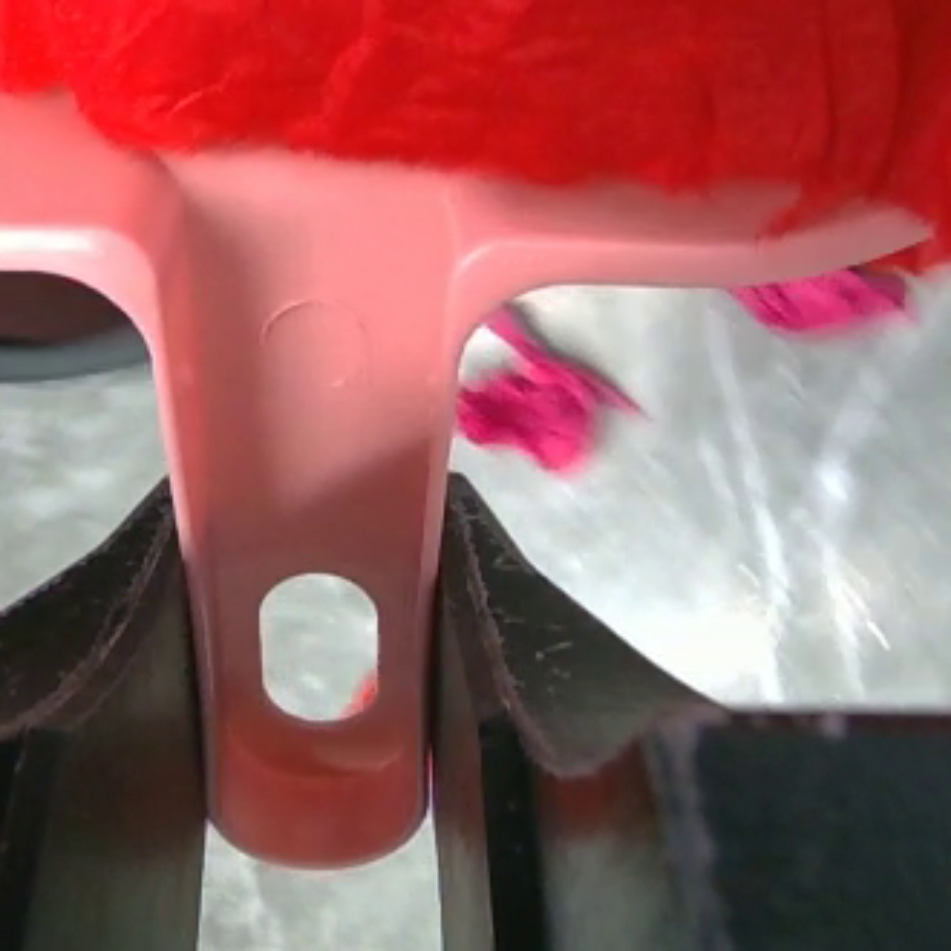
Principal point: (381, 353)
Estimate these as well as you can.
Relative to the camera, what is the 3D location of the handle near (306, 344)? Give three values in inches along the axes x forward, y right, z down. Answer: [4.2, -0.3, 0.0]
